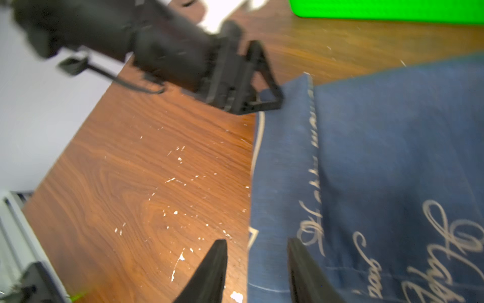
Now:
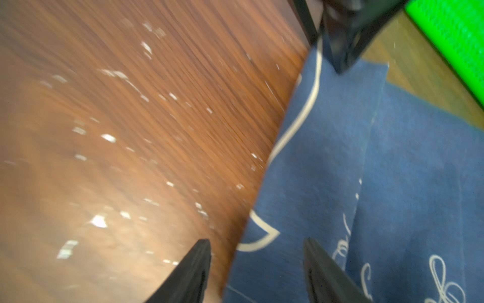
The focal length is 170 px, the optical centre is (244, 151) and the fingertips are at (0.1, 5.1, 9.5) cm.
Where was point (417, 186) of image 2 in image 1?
[396, 144]
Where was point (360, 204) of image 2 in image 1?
[333, 186]
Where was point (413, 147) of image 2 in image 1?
[374, 115]
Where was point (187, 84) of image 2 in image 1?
[201, 166]
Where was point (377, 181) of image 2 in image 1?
[347, 160]
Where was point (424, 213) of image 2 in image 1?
[409, 165]
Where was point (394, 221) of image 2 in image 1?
[379, 186]
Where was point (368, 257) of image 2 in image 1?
[358, 227]
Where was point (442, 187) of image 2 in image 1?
[421, 133]
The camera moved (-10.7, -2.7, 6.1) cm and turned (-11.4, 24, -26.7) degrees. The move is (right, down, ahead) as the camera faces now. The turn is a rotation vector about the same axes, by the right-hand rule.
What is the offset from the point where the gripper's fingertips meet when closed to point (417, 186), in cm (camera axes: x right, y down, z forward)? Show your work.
Match in image 1: (396, 144)
Lens distortion: small
With the camera's turn undone = (396, 144) rotated by (11.4, -24, 26.7) degrees = (297, 156)
Parallax in x = 297 − 417 = -120 px
Pixels from centre = 297 − 244 = 53 px
Depth = (focal length × move right − pixels from centre × move ahead) ÷ parallax = (170 × (-10.7) − 53 × 6.1) ÷ (-120) = (-1819 − 323.3) ÷ (-120) = -2142.3 ÷ (-120) = 17.9 cm
Right of the camera ≈ 18.4 cm
Down from the camera ≈ 3.4 cm
Offset = (right, down, depth) − fingertips = (18.4, 3.4, 17.9) − (0.1, 5.1, 9.5) = (18.3, -1.7, 8.4) cm
Would the fingertips close on that exact spot? no
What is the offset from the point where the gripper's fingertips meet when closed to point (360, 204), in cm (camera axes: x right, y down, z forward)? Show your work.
Match in image 1: (333, 186)
Lens distortion: small
With the camera's turn undone = (333, 186) rotated by (11.4, -24, 26.7) degrees = (241, 167)
Parallax in x = 241 − 360 = -119 px
Pixels from centre = 241 − 244 = -3 px
Depth = (focal length × move right − pixels from centre × move ahead) ÷ parallax = (170 × (-10.7) − (-3) × 6.1) ÷ (-119) = (-1819 − (-18.3)) ÷ (-119) = -1800.7 ÷ (-119) = 15.1 cm
Right of the camera ≈ 10.4 cm
Down from the camera ≈ 4.4 cm
Offset = (right, down, depth) − fingertips = (10.4, 4.4, 15.1) − (0.1, 5.1, 9.5) = (10.3, -0.7, 5.6) cm
Would the fingertips close on that exact spot? no
